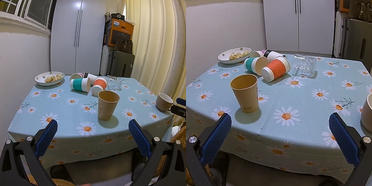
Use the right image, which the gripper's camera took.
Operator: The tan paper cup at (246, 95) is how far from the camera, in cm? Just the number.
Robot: 27.9
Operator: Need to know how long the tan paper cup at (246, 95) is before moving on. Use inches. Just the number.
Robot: 4.1
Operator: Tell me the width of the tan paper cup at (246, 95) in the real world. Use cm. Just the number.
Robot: 5.8
